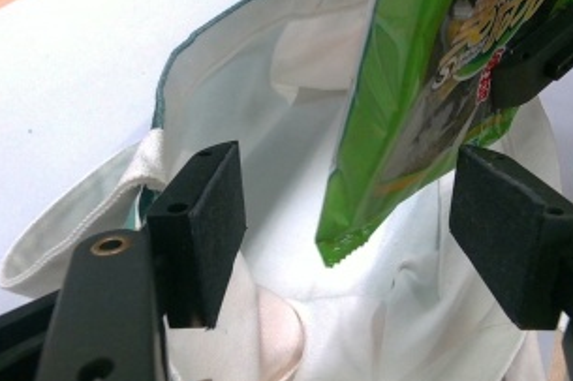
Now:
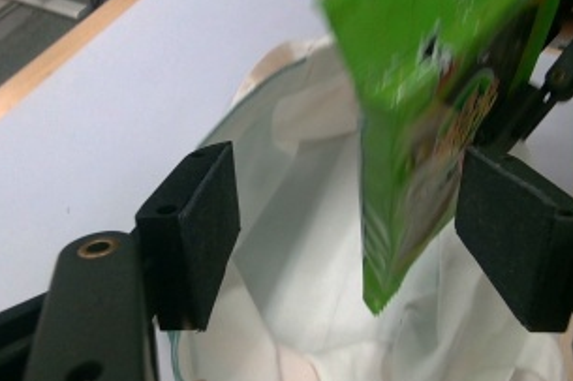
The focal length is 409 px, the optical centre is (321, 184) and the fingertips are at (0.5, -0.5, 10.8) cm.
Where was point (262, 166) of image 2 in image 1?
[256, 99]
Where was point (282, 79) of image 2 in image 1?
out of view
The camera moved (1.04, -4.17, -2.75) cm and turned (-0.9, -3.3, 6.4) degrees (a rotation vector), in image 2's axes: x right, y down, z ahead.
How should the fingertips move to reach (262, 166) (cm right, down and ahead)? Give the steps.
Match in image 1: (256, 99)
Lens distortion: small
Without the rotation = (256, 99) rotated by (0.9, 3.3, -6.4) degrees = (270, 99)
Shift in y = 99 - 166 = -67 px
Pixels from centre = 99 - 184 = -85 px
Depth = (focal length * move down - pixels from centre * move ahead) / shift = (409 * (-4.17) - (-85) * (-2.75)) / (-67) = (-1705.53 - 233.75) / (-67) = -1939.28 / (-67) = 28.9 cm
Right of the camera = (x - centre x) * depth / focal length = (262 - 321) * 28.9 / 409 = -4.2 cm
Down from the camera = (y - centre y) * depth / focal length = (166 - 184) * 28.9 / 409 = -1.3 cm
Offset = (right, down, depth) - fingertips = (-4.2, -1.3, 28.9) - (0.5, -0.5, 10.8) = (-4.7, -0.8, 18.1) cm
If I closed now, would that point be between the fingertips? no
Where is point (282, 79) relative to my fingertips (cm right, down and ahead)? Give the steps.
Match in image 1: out of view, so can't triangulate
Depth ~ 23.8 cm
Right of the camera = (x - centre x) * depth / focal length = (282 - 321) * 23.8 / 409 = -2.3 cm
Down from the camera = (y - centre y) * depth / focal length = (79 - 184) * 23.8 / 409 = -6.1 cm
Offset = (right, down, depth) - fingertips = (-2.3, -6.1, 23.8) - (0.5, -0.5, 10.8) = (-2.8, -5.6, 13.0) cm
If I closed now, would that point be between the fingertips? no
